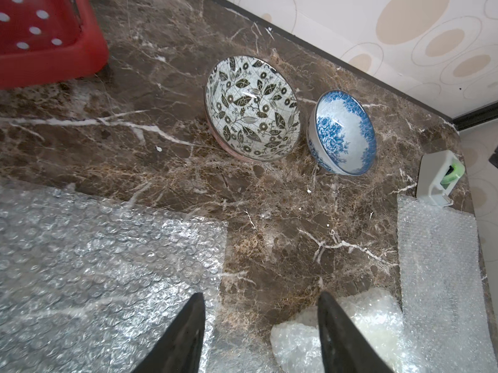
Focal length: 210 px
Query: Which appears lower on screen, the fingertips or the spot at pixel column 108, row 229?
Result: In the camera image, the fingertips appear lower than the spot at pixel column 108, row 229.
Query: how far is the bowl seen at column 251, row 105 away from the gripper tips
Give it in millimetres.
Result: 235mm from the fingertips.
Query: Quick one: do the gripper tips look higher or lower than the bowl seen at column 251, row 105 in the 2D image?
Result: The gripper tips are lower in the 2D image.
